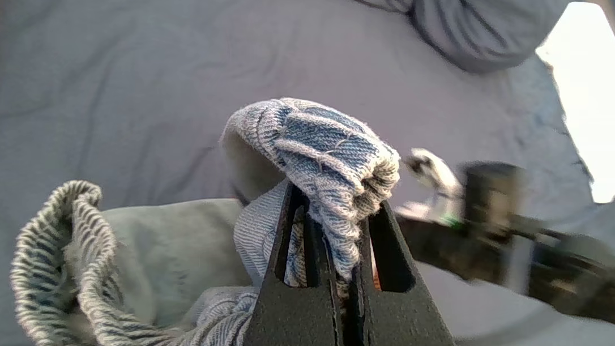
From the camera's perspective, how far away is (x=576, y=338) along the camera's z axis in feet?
2.62

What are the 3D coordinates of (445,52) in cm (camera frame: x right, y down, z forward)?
(35.1, -30.6, 95.7)

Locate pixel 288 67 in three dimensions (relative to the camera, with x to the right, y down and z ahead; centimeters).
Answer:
(-3.4, -18.7, 65.6)

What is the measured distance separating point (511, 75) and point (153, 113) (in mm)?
1059

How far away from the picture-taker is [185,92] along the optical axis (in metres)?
0.53

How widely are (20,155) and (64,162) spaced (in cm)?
4.4

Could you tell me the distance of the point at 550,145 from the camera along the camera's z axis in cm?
110.6

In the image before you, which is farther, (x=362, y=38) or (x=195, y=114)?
(x=362, y=38)

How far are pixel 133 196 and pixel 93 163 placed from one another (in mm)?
61

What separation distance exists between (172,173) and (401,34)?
665 millimetres

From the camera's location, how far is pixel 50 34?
469 mm

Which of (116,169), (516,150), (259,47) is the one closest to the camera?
(116,169)

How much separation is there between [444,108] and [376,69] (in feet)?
0.72

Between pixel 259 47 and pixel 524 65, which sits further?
pixel 524 65

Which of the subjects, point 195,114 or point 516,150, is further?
point 516,150

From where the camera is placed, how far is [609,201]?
3.788 feet

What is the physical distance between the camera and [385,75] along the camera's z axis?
0.81 m

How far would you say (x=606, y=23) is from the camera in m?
1.38

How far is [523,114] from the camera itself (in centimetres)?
109.4

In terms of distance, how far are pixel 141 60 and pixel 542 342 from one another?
0.90 meters

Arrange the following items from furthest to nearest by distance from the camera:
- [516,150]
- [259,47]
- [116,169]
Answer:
[516,150] → [259,47] → [116,169]

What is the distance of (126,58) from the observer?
50.2 centimetres

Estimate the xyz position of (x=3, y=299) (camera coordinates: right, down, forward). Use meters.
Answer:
(-0.303, 0.126, 0.354)
